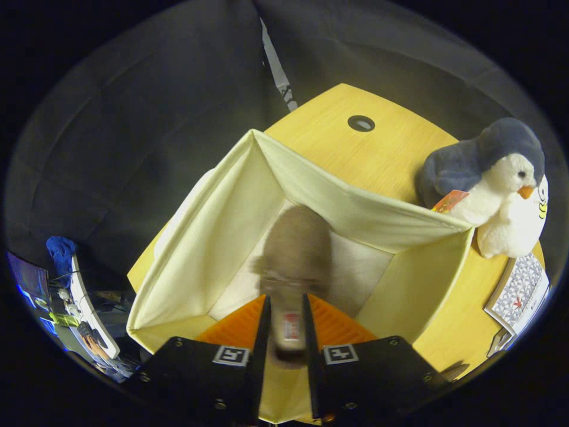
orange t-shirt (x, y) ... Not visible.
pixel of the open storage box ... (210, 237)
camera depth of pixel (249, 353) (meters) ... 0.06
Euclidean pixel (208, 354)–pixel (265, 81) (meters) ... 0.87
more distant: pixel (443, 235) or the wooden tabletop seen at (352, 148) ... wooden tabletop seen at (352, 148)
